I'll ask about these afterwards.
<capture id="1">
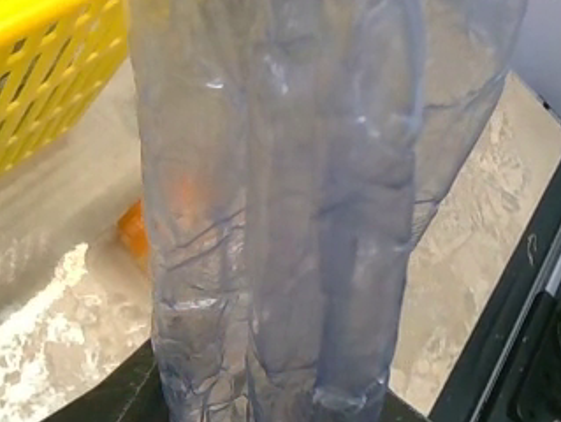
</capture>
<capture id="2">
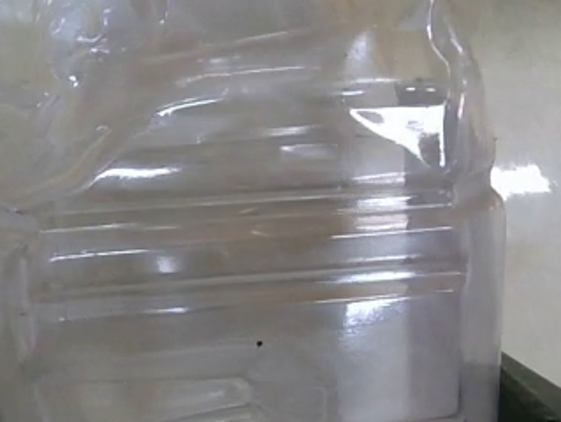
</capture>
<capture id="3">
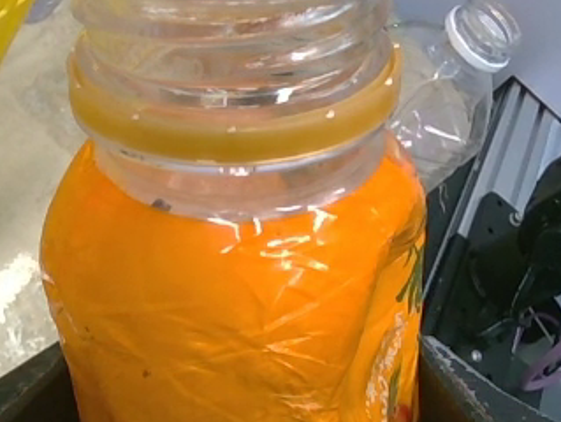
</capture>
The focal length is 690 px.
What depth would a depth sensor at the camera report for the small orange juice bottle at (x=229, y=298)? 0.080m.
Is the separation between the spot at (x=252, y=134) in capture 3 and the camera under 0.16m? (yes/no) Yes.
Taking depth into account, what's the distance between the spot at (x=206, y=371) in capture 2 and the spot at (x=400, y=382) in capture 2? 0.027m.
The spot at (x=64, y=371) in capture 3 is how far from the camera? 0.117m.
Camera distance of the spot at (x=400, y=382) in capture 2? 0.097m.
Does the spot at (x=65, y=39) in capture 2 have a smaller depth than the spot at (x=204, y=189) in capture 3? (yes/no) No.
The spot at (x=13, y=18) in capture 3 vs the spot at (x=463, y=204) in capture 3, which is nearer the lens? The spot at (x=13, y=18) in capture 3.
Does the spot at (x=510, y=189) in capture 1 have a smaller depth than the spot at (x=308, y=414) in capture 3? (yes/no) No.
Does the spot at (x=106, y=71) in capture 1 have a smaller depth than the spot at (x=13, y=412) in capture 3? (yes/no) No.
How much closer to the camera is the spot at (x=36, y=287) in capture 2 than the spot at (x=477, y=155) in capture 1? 0.526m.
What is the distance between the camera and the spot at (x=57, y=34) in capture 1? 0.249m.
